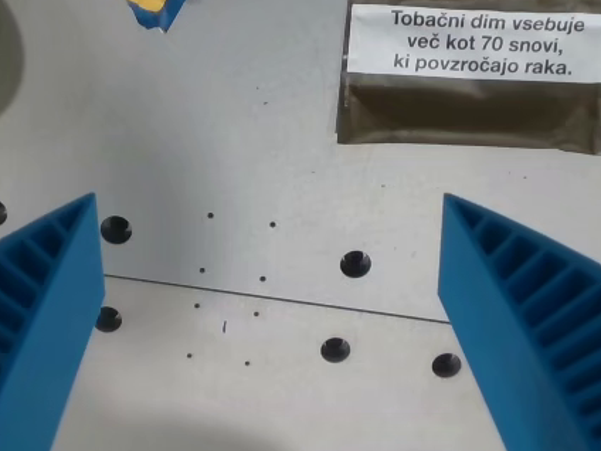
please estimate depth for the brown tobacco pouch at pixel x=485, y=39
Options: 44.1cm | 77.4cm
44.1cm

Can you tell how far the grey metal table at pixel x=243, y=138 is from the camera?
Options: 46.6cm | 189.7cm | 74.5cm | 118.9cm
46.6cm

In this image, which is closer: the surface at x=90, y=420 or the surface at x=294, y=75?
Options: the surface at x=294, y=75 | the surface at x=90, y=420
the surface at x=294, y=75

distance camera the surface at x=416, y=142
Options: 28.0cm | 46.4cm
46.4cm

Determine the distance from the brown tobacco pouch at pixel x=485, y=39 to the grey metal table at pixel x=243, y=138.
Options: 13.7cm | 8.4cm
13.7cm

For this photo, is the surface at x=404, y=326 or the surface at x=216, y=64 closer to the camera?
Options: the surface at x=216, y=64 | the surface at x=404, y=326
the surface at x=216, y=64

The surface at x=275, y=319 — depth?
Options: 27.3cm | 51.7cm
51.7cm

